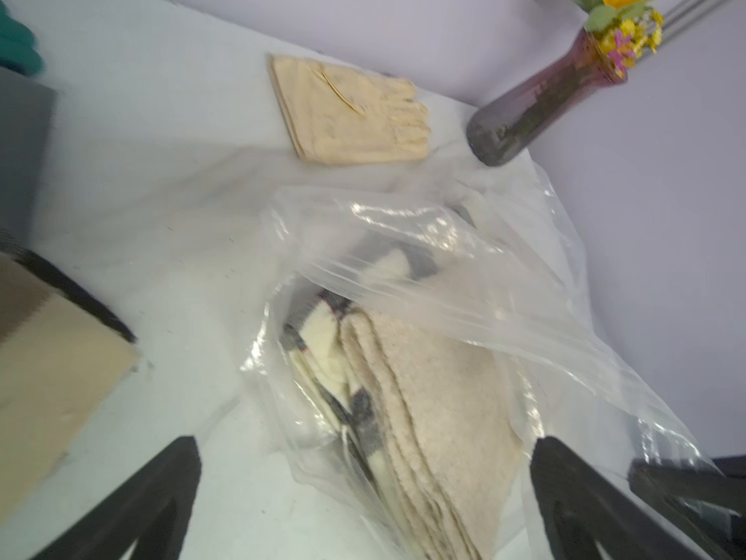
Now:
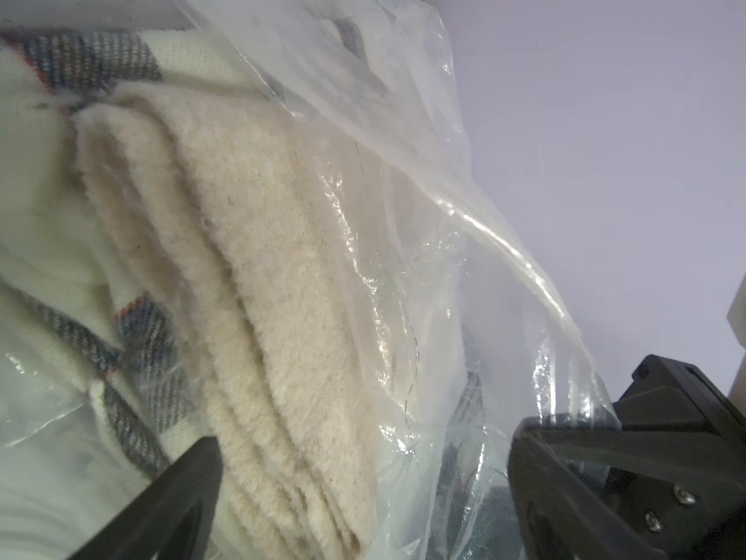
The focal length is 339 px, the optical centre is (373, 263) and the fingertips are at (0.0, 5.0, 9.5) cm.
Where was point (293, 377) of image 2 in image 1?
[429, 434]
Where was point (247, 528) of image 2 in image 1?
[410, 521]
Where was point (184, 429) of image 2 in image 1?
[378, 455]
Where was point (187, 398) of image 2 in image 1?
[378, 439]
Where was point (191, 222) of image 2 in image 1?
[379, 356]
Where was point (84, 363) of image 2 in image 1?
[338, 418]
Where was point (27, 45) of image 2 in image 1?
[326, 297]
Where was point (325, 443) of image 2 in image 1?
[451, 480]
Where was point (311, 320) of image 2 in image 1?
[438, 403]
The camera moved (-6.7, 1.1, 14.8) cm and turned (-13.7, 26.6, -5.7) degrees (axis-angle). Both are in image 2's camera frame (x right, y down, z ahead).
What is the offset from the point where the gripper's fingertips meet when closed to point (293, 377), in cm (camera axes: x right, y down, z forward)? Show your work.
In image 1: (429, 434)
Lens distortion: small, but non-square pixels can throw off triangulation
Depth by eye ≈ 15.9 cm
Right of the camera ≈ -3.8 cm
Down from the camera ≈ 5.0 cm
Offset = (right, down, depth) − fingertips = (-3.8, 5.0, 15.9) − (0.0, 5.0, 9.5) = (-3.8, 0.0, 6.4) cm
Between the fingers? no
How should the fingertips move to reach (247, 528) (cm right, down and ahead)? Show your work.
In image 1: (410, 521)
Lens distortion: small, but non-square pixels can throw off triangulation
Depth by eye ≈ 16.2 cm
Right of the camera ≈ -6.0 cm
Down from the camera ≈ 11.9 cm
Offset = (right, down, depth) − fingertips = (-6.0, 11.9, 16.2) − (0.0, 5.0, 9.5) = (-6.0, 6.9, 6.7) cm
Between the fingers? no
